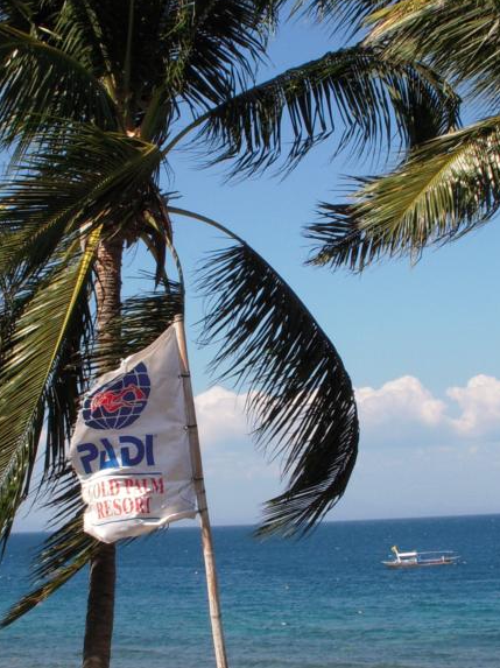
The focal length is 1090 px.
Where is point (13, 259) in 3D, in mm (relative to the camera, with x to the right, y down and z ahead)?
(-1315, -412, 6091)

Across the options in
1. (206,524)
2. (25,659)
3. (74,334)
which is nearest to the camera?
(206,524)

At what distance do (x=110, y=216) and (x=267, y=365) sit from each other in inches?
58.8

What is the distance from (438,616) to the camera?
200 feet

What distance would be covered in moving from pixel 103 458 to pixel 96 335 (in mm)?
1435

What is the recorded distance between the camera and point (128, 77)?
801 cm

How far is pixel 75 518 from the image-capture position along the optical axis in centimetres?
703

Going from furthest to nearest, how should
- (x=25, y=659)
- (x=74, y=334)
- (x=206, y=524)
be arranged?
(x=25, y=659)
(x=74, y=334)
(x=206, y=524)

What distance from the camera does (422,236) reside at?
670 centimetres

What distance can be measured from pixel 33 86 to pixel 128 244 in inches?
55.1

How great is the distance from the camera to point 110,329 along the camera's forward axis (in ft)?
23.2

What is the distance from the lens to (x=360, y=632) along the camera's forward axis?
54288mm

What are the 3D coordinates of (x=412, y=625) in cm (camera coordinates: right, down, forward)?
(846, 1522, 5637)

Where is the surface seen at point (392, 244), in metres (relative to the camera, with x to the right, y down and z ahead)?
(0.88, -0.55, 6.79)

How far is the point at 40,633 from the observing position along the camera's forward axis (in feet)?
189

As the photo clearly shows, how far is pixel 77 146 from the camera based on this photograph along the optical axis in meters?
6.37

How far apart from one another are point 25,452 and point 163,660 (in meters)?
41.4

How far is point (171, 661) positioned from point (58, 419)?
40.1 meters

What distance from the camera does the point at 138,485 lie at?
5.99 m

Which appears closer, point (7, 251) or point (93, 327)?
point (7, 251)

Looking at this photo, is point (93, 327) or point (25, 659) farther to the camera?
point (25, 659)

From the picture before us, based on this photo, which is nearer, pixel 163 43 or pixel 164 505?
pixel 164 505

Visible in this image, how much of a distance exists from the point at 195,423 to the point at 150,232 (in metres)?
2.05
